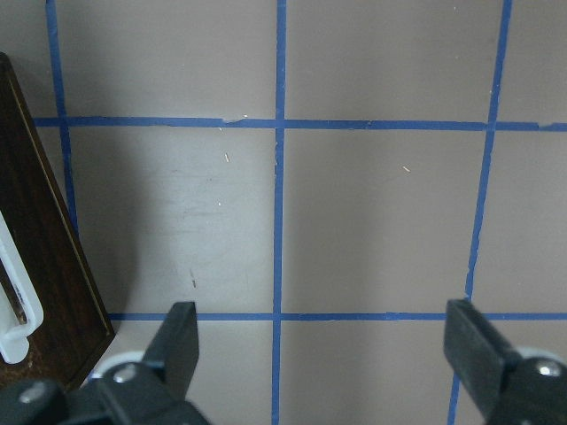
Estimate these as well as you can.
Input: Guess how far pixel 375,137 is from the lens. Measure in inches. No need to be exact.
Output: About 18 inches
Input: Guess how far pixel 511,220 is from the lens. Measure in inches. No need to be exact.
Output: About 19 inches
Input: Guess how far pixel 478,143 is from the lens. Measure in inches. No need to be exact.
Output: About 18 inches
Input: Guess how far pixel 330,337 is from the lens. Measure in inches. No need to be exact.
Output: About 21 inches
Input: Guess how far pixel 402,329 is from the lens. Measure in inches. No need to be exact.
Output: About 21 inches
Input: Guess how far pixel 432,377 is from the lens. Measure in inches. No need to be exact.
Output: About 21 inches
